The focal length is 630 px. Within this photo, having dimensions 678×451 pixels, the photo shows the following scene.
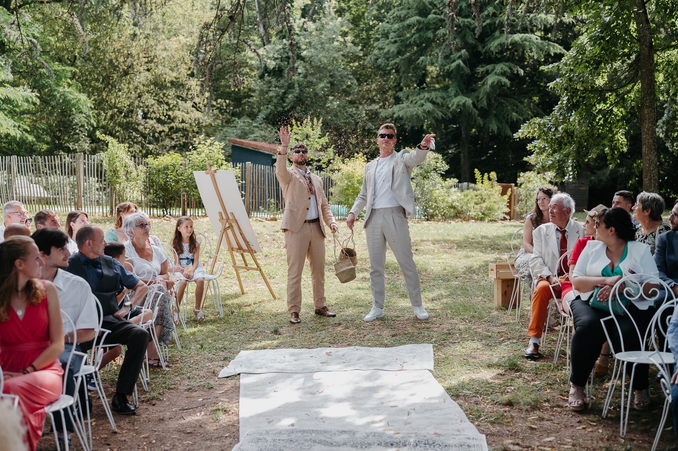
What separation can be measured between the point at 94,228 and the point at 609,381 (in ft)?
13.0

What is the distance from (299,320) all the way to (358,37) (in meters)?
28.2

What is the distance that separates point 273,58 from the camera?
27.1 m

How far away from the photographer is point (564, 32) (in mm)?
25797

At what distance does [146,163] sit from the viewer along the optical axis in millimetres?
17391

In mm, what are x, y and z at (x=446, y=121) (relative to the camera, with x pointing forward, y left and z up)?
(28375, -4803, 4663)

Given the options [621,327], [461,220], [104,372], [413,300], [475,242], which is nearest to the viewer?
[621,327]

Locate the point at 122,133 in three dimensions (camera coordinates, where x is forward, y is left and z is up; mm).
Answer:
(26766, 9168, 3897)

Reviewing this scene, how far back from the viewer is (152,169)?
16.8 m

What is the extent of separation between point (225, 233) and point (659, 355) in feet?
18.8

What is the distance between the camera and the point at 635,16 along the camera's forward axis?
376 inches

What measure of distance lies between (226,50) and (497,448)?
28429mm

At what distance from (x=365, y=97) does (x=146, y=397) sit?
87.2 ft

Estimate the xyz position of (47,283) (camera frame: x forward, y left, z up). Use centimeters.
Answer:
(341, 157, -31)

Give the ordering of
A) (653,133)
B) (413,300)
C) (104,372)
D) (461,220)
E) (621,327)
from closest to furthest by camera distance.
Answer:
1. (621,327)
2. (104,372)
3. (413,300)
4. (653,133)
5. (461,220)

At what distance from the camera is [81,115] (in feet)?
79.7

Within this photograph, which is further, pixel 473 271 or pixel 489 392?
pixel 473 271

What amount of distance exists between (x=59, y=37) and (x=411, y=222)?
16708mm

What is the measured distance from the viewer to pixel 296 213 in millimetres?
7043

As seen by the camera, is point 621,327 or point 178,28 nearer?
point 621,327

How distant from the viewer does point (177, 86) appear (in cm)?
2822

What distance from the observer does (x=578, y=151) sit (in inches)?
437

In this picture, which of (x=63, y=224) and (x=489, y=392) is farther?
(x=63, y=224)
